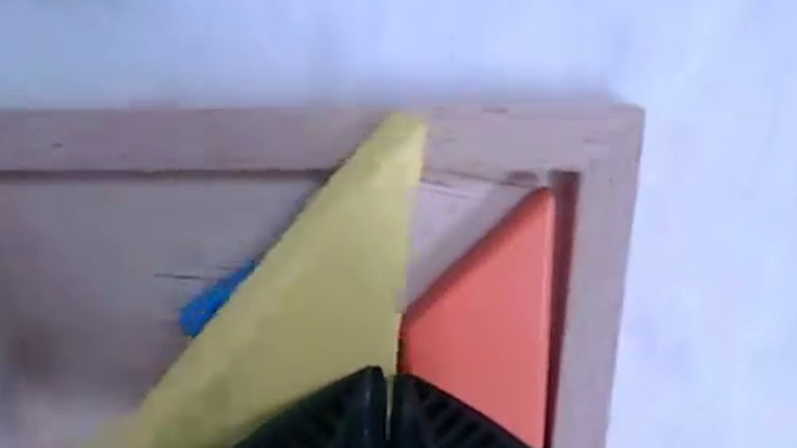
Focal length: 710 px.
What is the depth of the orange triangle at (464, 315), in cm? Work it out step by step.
Actual size ≈ 2.5 cm
Opposite edges: (407, 313), (549, 320)
Size in pixels = √((549 - 407)² + (320 - 313)²) = 142 px
Distance from the camera = focal length × actual size / size in pixels = 710 × 2.5 / 142 = 12.5 cm
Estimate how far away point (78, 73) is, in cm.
11.6
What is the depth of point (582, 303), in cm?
12.2
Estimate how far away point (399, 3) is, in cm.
11.1
